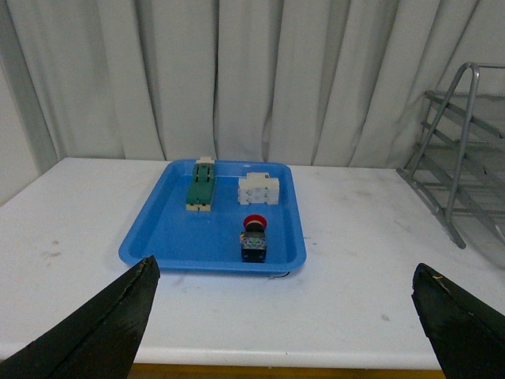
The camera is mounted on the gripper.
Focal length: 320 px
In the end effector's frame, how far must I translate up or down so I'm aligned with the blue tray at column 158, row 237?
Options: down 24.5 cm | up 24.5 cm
down 24.5 cm
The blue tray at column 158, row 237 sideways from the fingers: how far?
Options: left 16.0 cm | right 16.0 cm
left 16.0 cm
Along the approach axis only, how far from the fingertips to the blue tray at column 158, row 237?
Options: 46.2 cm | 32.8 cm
32.8 cm
